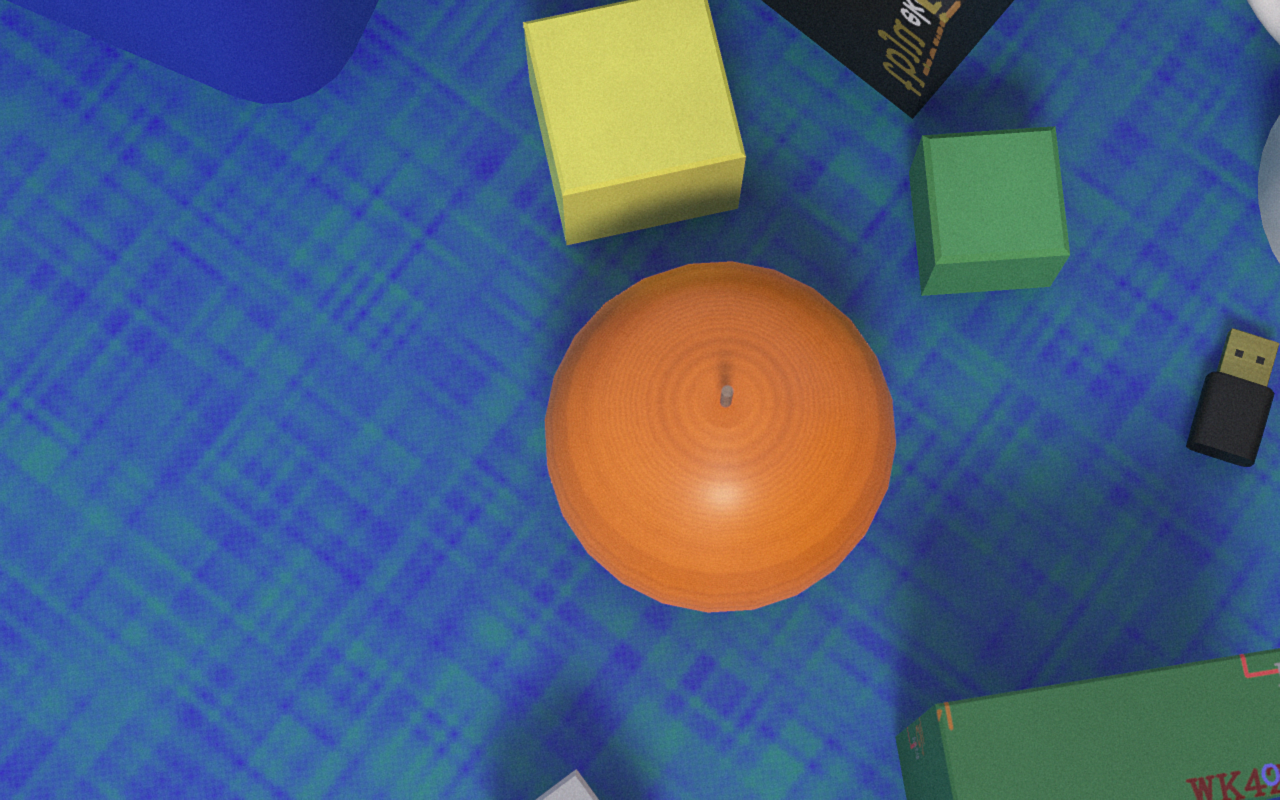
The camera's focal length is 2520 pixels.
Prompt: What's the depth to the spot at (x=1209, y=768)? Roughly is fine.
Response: 51cm

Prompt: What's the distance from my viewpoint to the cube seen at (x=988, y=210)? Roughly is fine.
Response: 59cm

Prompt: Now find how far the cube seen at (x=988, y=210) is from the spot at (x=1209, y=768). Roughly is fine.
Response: 15cm

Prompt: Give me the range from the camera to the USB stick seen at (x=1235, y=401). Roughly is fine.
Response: 60cm

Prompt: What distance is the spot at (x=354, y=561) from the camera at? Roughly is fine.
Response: 60cm

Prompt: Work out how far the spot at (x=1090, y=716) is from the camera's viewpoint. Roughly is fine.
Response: 51cm

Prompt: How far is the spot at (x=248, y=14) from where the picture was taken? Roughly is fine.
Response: 57cm

